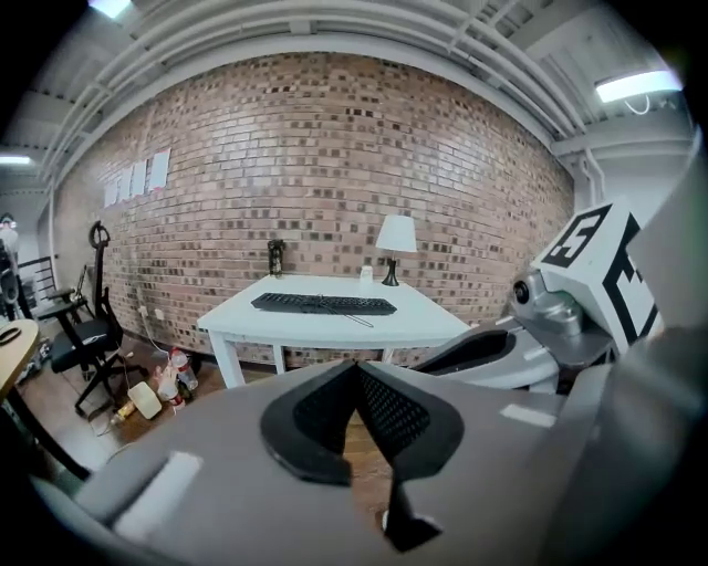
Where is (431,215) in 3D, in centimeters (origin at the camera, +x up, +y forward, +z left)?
(41.6, 96.1, -50.5)

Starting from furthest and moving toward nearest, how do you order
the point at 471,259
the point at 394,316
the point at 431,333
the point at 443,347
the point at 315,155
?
the point at 471,259
the point at 315,155
the point at 394,316
the point at 431,333
the point at 443,347

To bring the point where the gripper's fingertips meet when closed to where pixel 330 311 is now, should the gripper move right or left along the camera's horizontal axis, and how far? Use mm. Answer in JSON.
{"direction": "left", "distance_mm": 74}

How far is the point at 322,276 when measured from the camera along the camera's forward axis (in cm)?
96.9

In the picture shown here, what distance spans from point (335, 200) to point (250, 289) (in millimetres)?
641

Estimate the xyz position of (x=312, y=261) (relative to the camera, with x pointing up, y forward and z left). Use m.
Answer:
(0.111, 0.955, 0.230)

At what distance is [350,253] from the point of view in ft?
3.173

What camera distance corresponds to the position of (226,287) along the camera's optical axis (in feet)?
3.059

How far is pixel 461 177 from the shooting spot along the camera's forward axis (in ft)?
3.010

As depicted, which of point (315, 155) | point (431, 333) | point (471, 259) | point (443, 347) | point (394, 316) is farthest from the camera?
point (471, 259)

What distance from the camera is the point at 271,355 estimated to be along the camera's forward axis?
107.5cm

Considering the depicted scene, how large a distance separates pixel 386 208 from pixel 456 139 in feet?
2.541

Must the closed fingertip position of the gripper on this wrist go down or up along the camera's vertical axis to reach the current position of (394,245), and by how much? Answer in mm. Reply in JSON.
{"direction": "up", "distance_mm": 220}

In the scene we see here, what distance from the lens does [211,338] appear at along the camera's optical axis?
1.326ft

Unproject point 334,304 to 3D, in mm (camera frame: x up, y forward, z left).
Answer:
(-74, 506, 53)

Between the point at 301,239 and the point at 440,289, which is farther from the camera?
the point at 440,289

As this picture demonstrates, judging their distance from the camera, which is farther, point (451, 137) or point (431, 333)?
point (451, 137)

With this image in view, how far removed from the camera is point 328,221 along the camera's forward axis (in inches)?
35.86

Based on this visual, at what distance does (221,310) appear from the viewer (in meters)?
0.438

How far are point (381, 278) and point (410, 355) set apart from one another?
2.250ft

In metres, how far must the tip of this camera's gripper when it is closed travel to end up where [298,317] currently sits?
0.391

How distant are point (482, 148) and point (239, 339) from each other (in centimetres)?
182.2

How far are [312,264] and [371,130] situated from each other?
891 mm

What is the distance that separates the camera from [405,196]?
91.9cm

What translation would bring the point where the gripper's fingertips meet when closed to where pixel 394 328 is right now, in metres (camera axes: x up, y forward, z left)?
(-0.080, 0.333, -0.108)

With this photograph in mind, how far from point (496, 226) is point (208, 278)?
2.102 metres

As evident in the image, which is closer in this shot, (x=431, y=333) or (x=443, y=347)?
(x=443, y=347)
